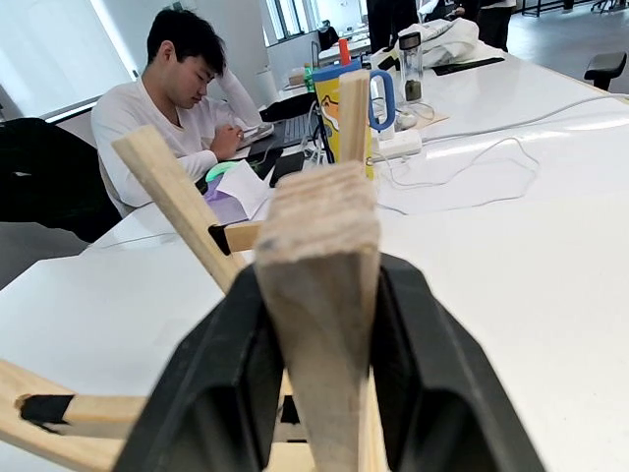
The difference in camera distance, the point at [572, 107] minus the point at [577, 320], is 32.8 cm.
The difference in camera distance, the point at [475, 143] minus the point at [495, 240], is 21.9 cm.
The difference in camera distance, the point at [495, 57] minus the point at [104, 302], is 59.1 cm.
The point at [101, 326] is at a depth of 43.1 cm.
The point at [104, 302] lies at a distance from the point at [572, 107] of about 92.7 cm.
